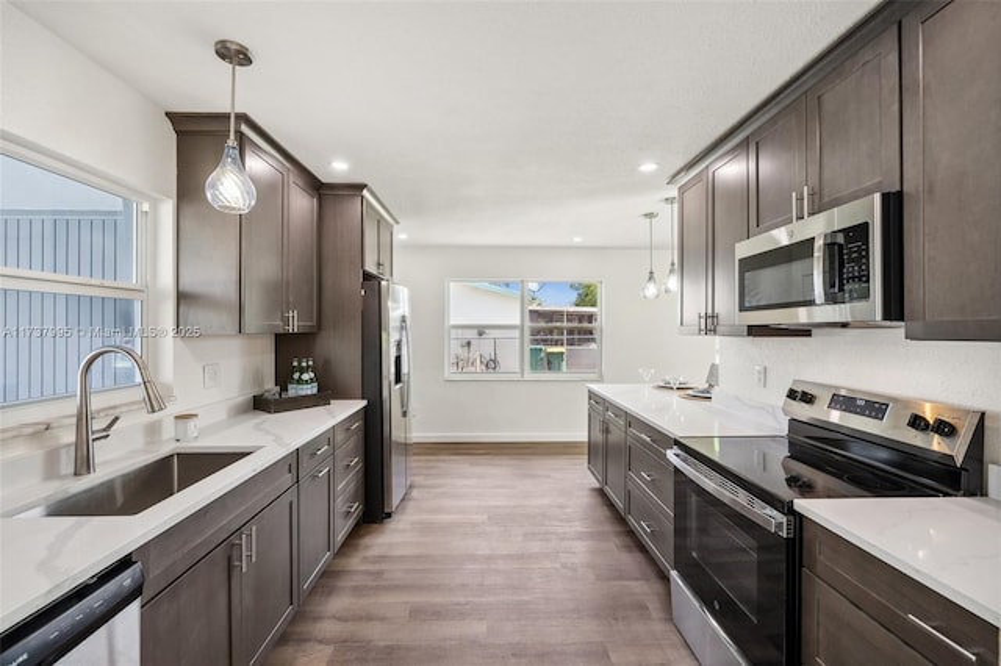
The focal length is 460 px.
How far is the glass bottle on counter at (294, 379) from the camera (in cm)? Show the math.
Endpoints: (296, 358), (294, 396)
Real size ≈ 25.7 cm
Apparent size = √((296 - 294)² + (396 - 358)²) = 38 px
Depth = focal length · real size / apparent size = 460 · 25.7 / 38 = 311.1 cm
